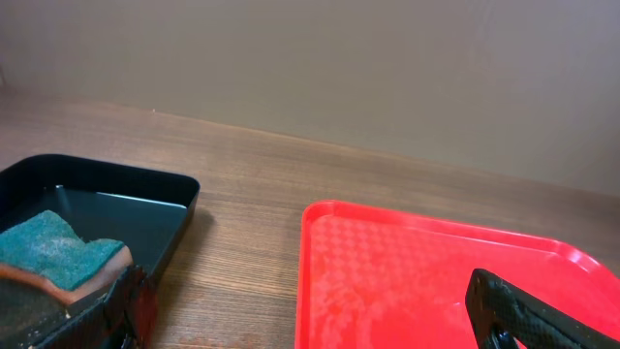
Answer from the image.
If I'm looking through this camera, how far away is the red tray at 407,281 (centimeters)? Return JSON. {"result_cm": 34.1}
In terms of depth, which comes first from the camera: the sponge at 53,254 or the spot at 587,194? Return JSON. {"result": "sponge at 53,254"}
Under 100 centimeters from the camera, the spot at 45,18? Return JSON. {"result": true}
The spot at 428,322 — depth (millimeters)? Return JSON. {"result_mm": 300}
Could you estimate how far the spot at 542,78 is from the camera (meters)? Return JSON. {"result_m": 0.557}
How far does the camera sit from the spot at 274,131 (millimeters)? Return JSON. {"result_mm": 610}
